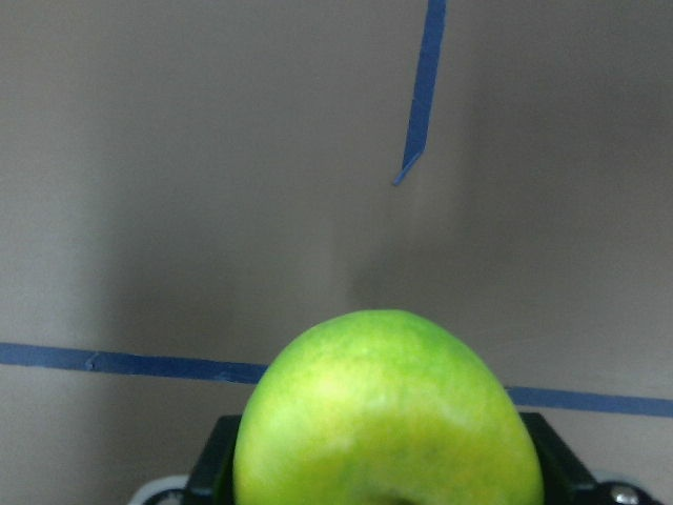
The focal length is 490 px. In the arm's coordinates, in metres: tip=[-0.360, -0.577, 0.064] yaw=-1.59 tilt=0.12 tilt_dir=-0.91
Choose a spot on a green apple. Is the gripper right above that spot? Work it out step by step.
Green apple: at (376, 409)
Spot straight below the gripper: (350, 365)
Error right in the image ≈ -0.005 m (measured in the arm's xy plane; from this camera angle, the point appears right of the landing spot)
Error up in the image ≈ 0.021 m (measured in the arm's xy plane; from this camera angle, the point appears below the landing spot)
Image right, in the arm's axes = (cos(yaw), sin(yaw)) = (cos(-1.59), sin(-1.59)) = (-0.019, -1.000)
Image up, in the arm's axes = (-sin(yaw), cos(yaw)) = (1.000, -0.019)
Move = error right × image right + error up × image up = -0.005 × (-0.019, -1.000) + 0.021 × (1.000, -0.019) = (0.021, 0.005) m
Target = tip + move = (-0.360, -0.577) + (0.021, 0.005) = (-0.339, -0.572) m
Distance to move = √(0.021² + 0.005²) = 0.022 m
Lined up (within 0.02 m)? 0.022 ≥ 0.02, so no
